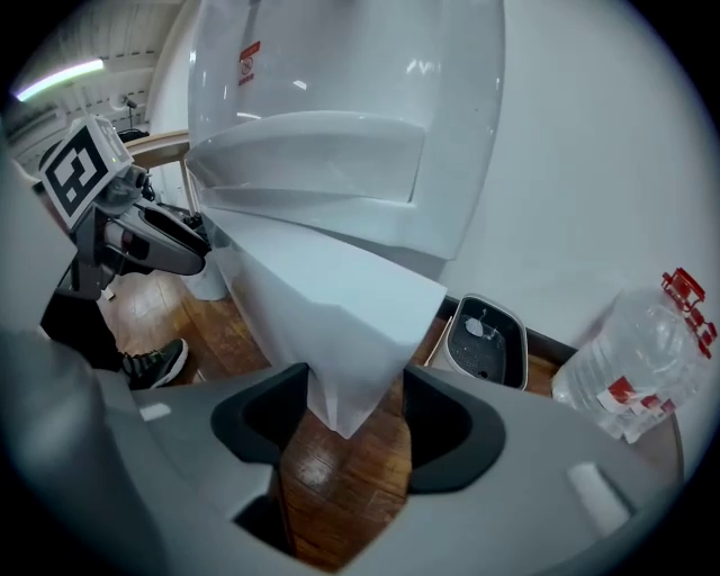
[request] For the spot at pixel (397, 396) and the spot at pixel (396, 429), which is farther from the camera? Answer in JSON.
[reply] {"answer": "spot at pixel (397, 396)"}
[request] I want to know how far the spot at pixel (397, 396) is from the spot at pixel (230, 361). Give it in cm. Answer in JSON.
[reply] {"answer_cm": 44.1}
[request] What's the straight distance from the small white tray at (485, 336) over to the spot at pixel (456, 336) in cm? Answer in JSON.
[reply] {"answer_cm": 8.1}
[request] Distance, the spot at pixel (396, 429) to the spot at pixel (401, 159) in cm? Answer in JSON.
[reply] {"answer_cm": 42.4}
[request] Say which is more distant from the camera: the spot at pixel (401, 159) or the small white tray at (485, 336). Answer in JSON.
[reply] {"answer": "small white tray at (485, 336)"}
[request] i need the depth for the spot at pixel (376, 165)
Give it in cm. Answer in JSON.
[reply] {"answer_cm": 7.7}
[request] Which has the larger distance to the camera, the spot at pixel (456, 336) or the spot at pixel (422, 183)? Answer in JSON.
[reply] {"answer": "spot at pixel (456, 336)"}
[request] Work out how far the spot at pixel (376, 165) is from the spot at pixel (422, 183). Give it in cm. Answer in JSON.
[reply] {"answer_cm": 2.6}
